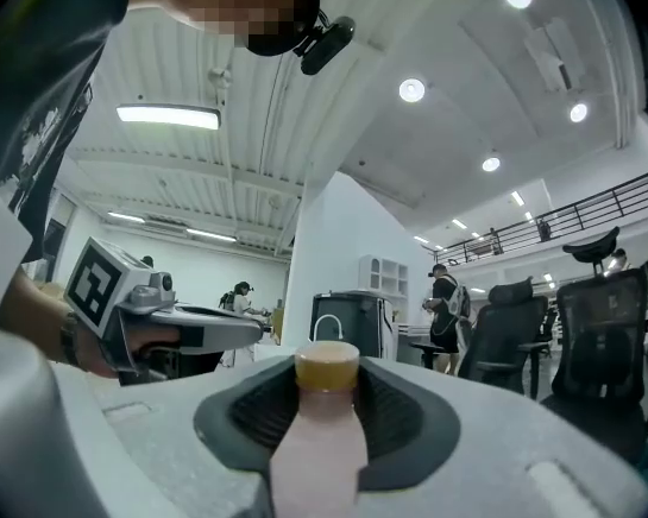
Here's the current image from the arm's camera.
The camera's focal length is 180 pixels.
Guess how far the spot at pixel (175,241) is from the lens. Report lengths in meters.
4.094

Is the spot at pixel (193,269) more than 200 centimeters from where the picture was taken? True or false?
true

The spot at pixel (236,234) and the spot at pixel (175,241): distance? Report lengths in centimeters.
186.2

